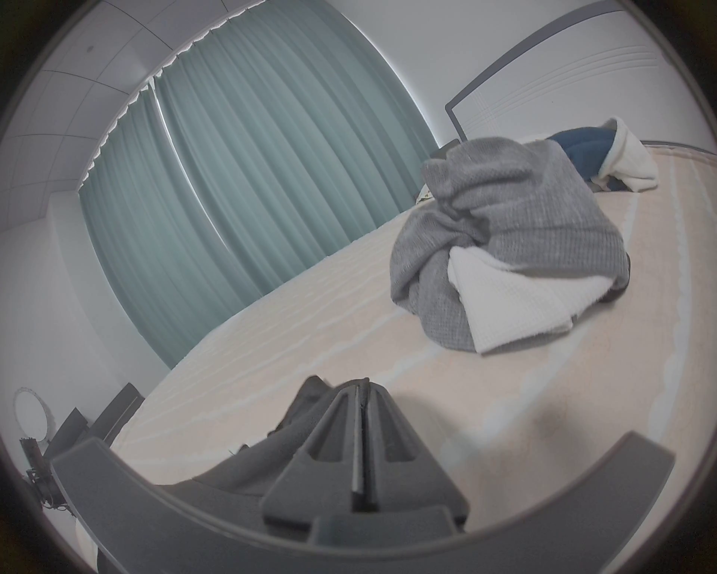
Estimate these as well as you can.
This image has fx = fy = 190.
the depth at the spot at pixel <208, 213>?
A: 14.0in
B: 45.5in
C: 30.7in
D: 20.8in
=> B
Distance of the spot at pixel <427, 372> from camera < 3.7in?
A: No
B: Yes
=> A
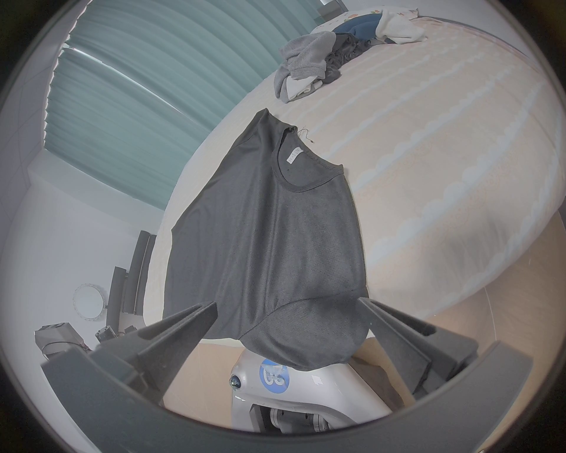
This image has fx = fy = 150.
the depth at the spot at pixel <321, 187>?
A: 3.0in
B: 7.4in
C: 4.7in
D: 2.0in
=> B
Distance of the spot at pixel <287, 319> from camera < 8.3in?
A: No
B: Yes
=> B
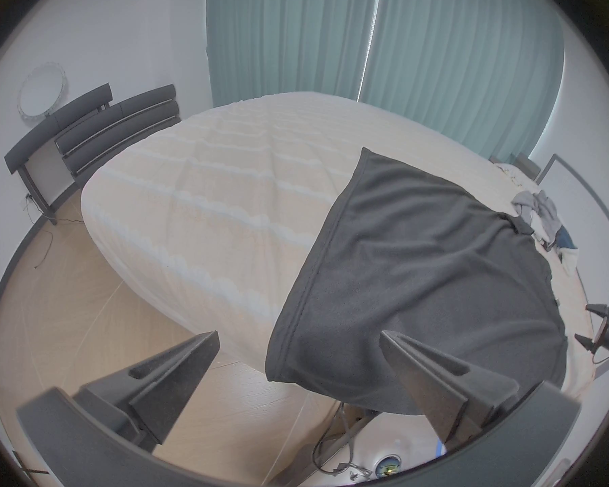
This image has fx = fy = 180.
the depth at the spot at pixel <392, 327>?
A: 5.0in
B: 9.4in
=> A
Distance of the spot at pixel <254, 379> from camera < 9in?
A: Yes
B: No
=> B
